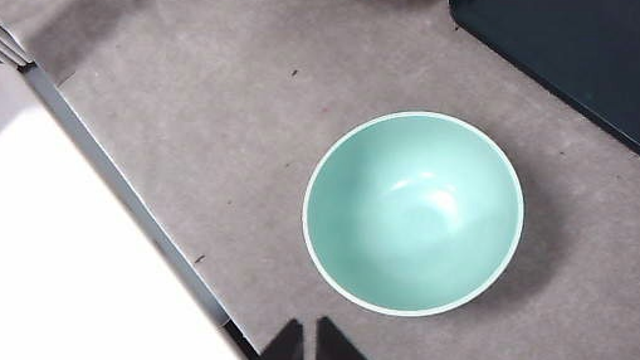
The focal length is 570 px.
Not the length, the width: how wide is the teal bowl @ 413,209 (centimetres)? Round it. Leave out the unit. 12
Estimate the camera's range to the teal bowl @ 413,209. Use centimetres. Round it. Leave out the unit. 37
